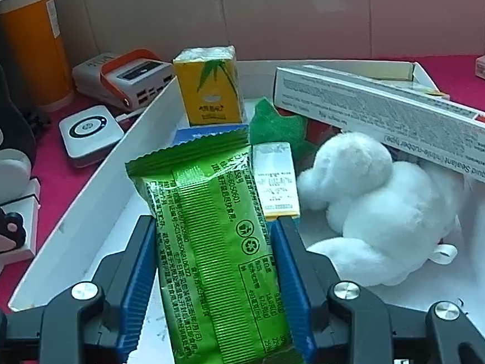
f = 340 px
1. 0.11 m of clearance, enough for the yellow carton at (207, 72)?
Yes
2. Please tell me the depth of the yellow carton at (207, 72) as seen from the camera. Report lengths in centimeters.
28 cm
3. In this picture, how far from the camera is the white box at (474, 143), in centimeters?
13 cm
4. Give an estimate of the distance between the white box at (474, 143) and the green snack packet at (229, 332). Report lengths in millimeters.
143 mm
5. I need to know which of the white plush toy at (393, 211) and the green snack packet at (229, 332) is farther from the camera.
The white plush toy
